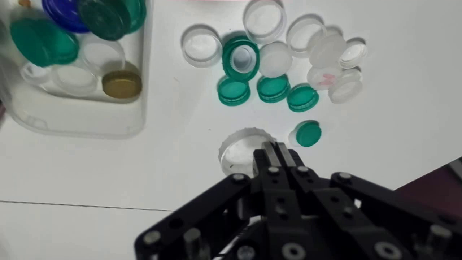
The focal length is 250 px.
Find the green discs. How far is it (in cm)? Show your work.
Location: (32, 42)
Opposite edges: (43, 67), (45, 19)
Apparent size = √((45 - 43)² + (67 - 19)²) = 48 px
Physical size ≈ 4.0 cm
Depth = focal length × physical size / apparent size = 250 × 4.0 / 48 = 20.8 cm
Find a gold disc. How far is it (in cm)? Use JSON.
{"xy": [122, 86], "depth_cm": 25.3}
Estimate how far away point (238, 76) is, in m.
0.261
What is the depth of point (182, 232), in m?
0.086
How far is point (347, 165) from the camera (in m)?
0.505
